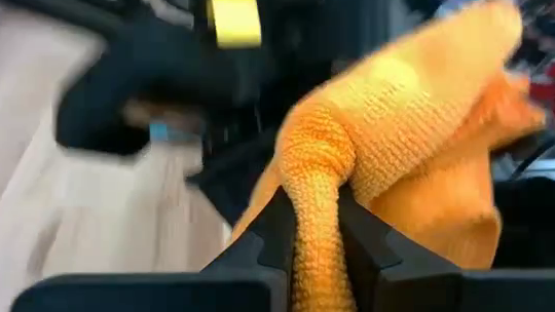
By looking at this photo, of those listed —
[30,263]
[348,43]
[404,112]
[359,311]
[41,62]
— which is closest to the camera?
[359,311]

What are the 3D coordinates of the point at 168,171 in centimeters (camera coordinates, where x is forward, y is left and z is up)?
(33.4, 10.9, -1.6)

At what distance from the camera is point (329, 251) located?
74mm

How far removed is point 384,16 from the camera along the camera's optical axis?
15.4cm

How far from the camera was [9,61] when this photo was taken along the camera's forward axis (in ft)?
1.067

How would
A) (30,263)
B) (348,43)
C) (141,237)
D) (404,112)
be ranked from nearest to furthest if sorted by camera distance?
(404,112) → (348,43) → (30,263) → (141,237)

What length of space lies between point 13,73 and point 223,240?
26.0 cm

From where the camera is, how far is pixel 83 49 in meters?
0.380

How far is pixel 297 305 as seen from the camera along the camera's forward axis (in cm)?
7.0

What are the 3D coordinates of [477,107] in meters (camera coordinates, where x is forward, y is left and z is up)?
(0.115, -0.070, 0.017)

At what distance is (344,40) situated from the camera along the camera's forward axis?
0.158 m

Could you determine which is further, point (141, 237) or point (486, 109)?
point (141, 237)

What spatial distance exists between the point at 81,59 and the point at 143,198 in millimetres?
189

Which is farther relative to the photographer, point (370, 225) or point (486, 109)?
point (486, 109)

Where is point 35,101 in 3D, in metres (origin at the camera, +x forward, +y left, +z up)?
(0.312, 0.229, 0.052)

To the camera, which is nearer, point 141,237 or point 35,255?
point 35,255

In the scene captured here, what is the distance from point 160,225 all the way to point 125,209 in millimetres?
32

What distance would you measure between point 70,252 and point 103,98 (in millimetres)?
189

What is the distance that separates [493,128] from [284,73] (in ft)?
0.289

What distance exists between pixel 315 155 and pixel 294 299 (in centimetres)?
3.8

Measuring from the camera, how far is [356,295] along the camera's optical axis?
2.81 inches

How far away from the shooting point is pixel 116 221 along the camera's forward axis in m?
0.281

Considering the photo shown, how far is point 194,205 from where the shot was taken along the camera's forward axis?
1.066ft
